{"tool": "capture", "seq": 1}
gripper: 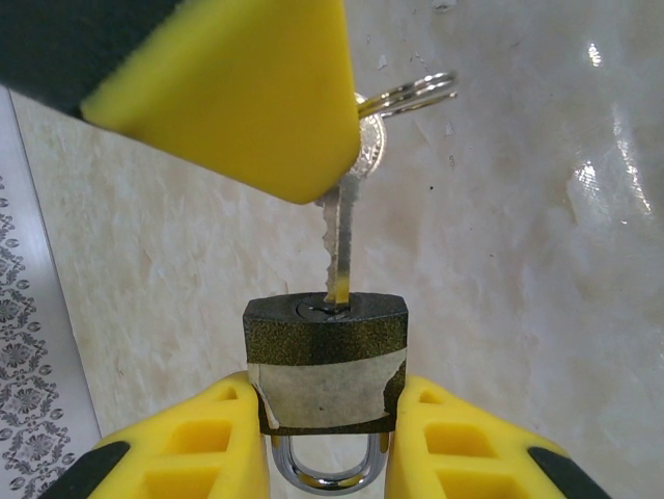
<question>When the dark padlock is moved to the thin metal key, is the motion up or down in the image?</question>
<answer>up</answer>
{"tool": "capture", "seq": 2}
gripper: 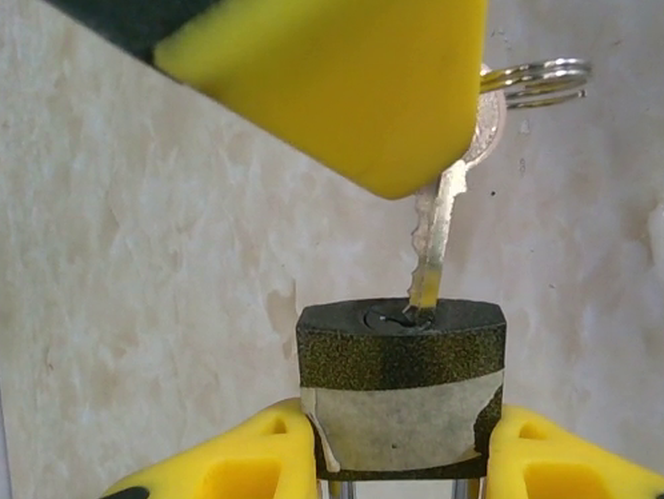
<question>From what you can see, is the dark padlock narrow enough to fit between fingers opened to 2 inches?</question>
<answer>yep</answer>
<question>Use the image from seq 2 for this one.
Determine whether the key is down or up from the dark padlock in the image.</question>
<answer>up</answer>
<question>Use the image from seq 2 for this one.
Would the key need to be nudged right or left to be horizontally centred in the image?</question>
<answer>left</answer>
